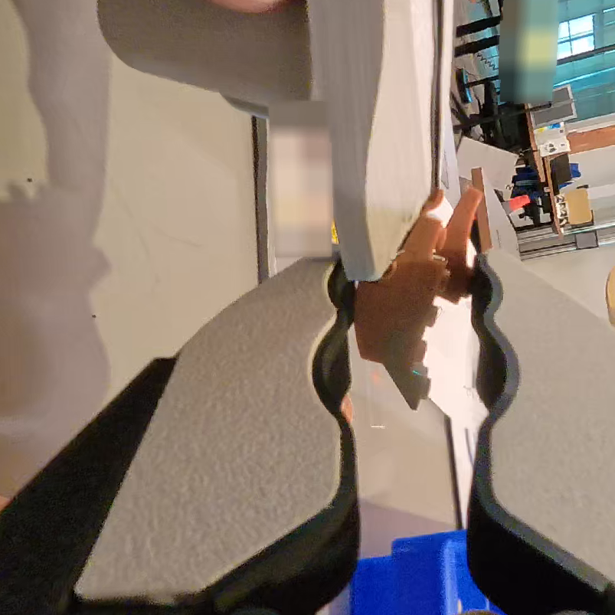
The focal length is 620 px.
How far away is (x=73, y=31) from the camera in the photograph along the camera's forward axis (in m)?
0.185

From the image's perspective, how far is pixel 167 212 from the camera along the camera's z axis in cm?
20.9

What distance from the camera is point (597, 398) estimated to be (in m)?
0.081

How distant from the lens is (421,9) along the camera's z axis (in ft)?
0.333

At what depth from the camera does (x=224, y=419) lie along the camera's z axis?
0.285 ft

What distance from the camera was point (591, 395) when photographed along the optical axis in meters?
0.082

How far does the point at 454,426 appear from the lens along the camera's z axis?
1.603 feet
